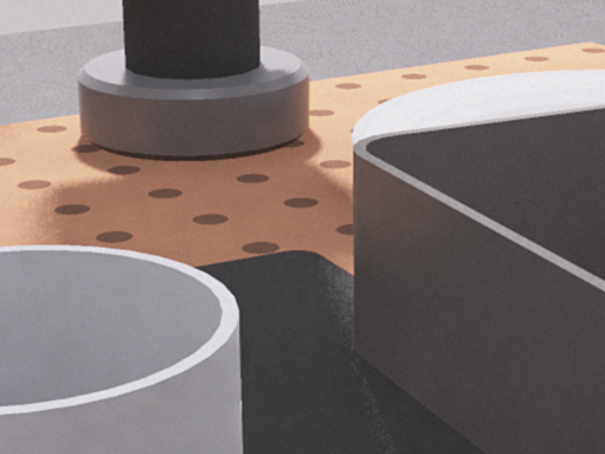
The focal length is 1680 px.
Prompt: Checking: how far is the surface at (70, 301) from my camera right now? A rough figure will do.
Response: 36 cm

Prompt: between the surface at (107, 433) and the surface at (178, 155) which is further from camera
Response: The surface at (178, 155)

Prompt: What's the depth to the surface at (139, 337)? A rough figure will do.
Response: 35 cm

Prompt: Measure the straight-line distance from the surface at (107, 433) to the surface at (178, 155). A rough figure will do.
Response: 52 cm

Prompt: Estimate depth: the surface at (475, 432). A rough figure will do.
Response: 50 cm

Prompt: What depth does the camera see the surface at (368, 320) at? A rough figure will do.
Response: 55 cm

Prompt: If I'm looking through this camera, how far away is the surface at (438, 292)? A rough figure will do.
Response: 51 cm

